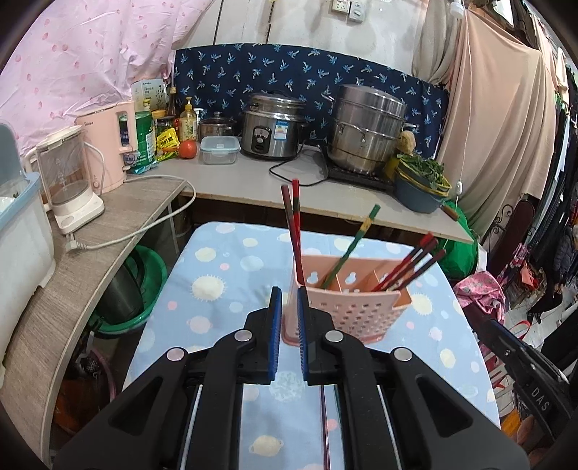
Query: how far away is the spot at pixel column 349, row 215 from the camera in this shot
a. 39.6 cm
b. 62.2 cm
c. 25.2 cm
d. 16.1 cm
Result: b.
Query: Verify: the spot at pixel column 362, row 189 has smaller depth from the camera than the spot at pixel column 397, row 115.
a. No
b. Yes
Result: a.
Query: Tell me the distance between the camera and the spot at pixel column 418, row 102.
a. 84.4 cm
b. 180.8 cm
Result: a.
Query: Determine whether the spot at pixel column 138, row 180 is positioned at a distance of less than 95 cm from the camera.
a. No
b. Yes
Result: b.
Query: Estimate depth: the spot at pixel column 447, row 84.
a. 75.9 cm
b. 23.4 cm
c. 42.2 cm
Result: a.
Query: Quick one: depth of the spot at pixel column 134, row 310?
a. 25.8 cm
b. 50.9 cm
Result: b.
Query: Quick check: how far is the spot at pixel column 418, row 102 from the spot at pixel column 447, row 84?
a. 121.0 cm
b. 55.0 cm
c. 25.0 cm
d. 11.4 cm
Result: c.
